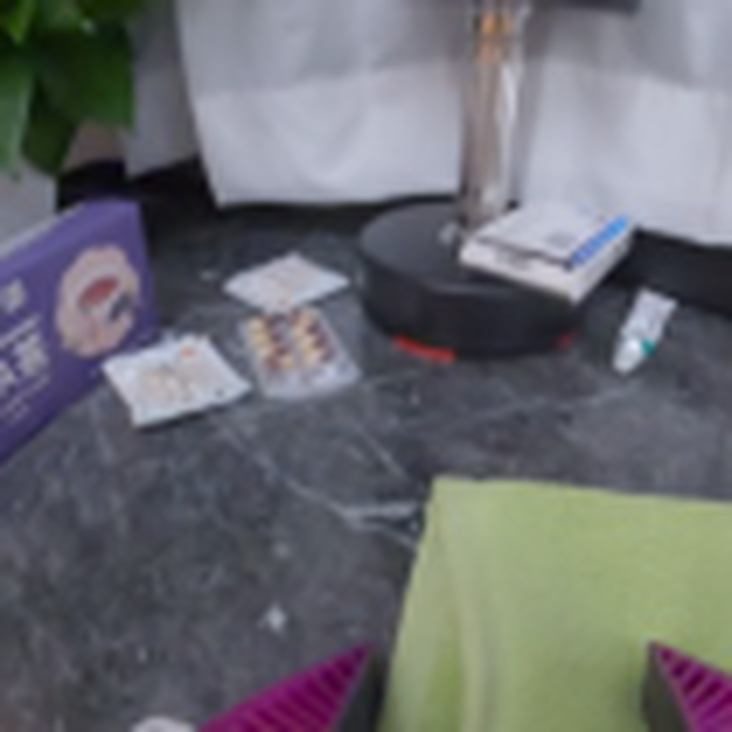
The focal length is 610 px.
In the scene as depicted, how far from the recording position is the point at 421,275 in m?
0.354

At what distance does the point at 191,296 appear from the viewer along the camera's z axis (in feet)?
1.512

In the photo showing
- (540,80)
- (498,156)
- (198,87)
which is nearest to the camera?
(498,156)

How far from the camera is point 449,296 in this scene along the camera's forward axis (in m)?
0.345

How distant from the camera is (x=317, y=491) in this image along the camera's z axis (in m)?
0.284

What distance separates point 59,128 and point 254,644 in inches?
15.77

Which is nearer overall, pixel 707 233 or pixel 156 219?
pixel 707 233

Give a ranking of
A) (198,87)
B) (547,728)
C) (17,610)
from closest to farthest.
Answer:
1. (547,728)
2. (17,610)
3. (198,87)

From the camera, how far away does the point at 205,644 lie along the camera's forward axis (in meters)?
0.216

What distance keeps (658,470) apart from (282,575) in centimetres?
19.1

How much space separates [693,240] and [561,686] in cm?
33.6

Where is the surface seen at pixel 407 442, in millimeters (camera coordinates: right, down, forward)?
(21, 39, 309)

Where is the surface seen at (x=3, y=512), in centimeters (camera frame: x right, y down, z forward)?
(-20.4, 7.0, 27.9)

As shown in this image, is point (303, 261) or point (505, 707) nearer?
point (505, 707)

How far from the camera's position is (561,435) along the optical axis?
307mm

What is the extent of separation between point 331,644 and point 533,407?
0.176 m

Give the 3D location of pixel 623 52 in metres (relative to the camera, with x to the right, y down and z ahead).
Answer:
(0.162, -0.222, 0.353)

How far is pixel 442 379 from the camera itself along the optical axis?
353 millimetres

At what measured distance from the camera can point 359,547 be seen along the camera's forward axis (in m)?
0.254

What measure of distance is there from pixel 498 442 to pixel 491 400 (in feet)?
0.116

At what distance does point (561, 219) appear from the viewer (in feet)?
1.198

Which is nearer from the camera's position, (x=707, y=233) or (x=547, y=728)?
(x=547, y=728)

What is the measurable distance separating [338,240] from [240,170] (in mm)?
108
